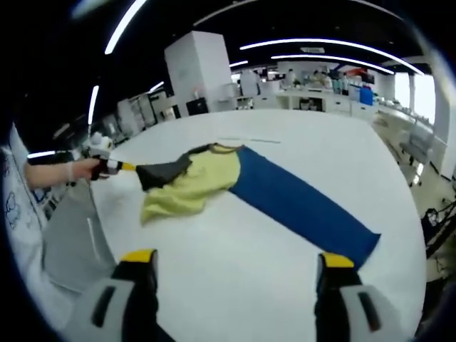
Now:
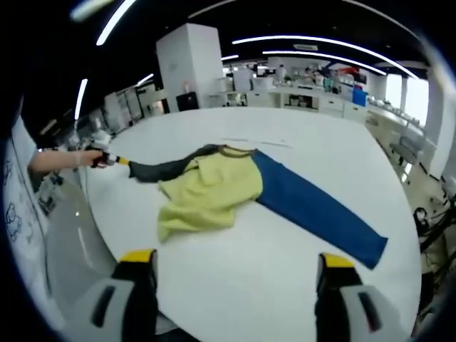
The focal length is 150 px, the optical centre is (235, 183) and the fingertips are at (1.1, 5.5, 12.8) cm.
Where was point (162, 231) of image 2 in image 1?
[143, 215]
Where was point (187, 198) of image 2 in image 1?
[169, 188]
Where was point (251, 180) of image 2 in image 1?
[229, 172]
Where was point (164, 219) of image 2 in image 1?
[146, 205]
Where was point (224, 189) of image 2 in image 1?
[202, 181]
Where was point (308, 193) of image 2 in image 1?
[287, 184]
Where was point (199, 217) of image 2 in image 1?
[172, 202]
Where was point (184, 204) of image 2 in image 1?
[164, 192]
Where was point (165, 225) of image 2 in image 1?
[146, 209]
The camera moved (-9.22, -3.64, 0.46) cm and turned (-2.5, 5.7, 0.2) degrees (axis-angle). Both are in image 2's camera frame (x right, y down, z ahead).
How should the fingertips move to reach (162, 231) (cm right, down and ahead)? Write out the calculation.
Same point in image 1: (143, 215)
Lens distortion: too large to triangulate
Estimated depth ≈ 27.2 cm
Right of the camera ≈ -15.1 cm
Down from the camera ≈ 10.1 cm
From the fingertips = (right, down, depth) − fingertips = (-15.1, 10.1, 27.2) − (1.1, 5.5, 12.8) = (-16.2, 4.6, 14.4) cm
Between the fingers? no
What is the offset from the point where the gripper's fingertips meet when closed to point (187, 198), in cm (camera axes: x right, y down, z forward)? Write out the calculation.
Same point in image 1: (169, 188)
Lens distortion: small
Without the rotation = (169, 188) rotated by (2.5, -5.7, -0.2) degrees = (150, 182)
Shift in x = 150 − 187 = -37 px
Pixels from centre = 150 − 235 = -85 px
Depth = (focal length × move right − pixels from centre × move ahead) ÷ shift = (150 × (-9.22) − (-85) × 0.46) ÷ (-37) = (-1383 − (-39.1)) ÷ (-37) = -1343.9 ÷ (-37) = 36.3 cm
Right of the camera ≈ -12.1 cm
Down from the camera ≈ 3.9 cm
From the fingertips = (right, down, depth) − fingertips = (-12.1, 3.9, 36.3) − (1.1, 5.5, 12.8) = (-13.2, -1.6, 23.5) cm
Between the fingers? no
